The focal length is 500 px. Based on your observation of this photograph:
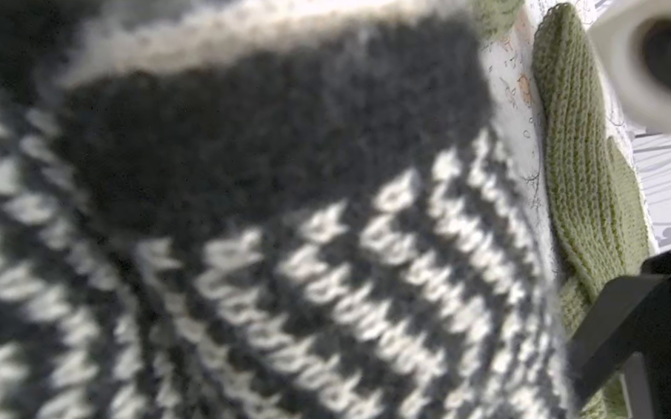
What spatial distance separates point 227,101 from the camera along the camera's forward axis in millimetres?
54

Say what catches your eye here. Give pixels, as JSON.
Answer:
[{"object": "scarf", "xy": [176, 319]}]

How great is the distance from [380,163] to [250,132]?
0.049 ft

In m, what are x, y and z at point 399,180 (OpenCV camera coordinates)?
(0.008, -0.003, 0.060)

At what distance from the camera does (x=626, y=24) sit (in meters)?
0.108

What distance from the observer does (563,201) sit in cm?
27.2

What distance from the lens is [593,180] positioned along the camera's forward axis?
282mm

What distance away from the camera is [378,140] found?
0.058m

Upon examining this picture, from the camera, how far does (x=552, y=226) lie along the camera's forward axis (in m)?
0.276

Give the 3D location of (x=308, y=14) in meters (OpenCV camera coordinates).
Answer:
(-0.003, -0.019, 0.055)

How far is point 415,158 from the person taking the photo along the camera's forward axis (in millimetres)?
61

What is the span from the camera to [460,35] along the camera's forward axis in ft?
0.206
